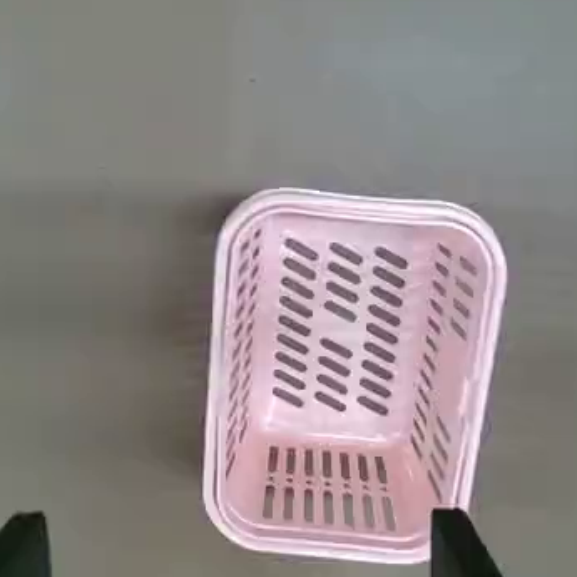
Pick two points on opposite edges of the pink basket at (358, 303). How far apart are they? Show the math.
Physical span ≈ 19.7 cm
Edge pixels: (212, 365), (486, 389)
Span in the image = √((486 - 212)² + (389 - 365)²) = 275 px
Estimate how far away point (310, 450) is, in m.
0.618
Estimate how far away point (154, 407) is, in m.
0.640
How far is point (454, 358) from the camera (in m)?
0.502
